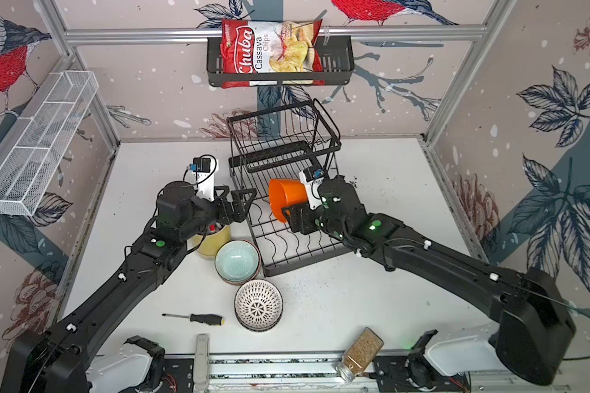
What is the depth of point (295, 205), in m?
0.734
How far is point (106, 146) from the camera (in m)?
1.252
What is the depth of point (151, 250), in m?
0.586
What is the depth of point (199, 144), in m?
1.252
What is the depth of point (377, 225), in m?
0.595
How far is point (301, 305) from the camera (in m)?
0.852
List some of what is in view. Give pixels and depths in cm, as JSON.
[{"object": "white red patterned bowl", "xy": [255, 301], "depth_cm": 81.7}]
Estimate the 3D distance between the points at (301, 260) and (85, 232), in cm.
68.2
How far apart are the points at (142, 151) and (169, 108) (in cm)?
19.3
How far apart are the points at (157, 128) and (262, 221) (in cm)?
55.5
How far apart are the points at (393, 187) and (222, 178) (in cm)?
57.0
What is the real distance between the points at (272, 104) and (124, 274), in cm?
80.6
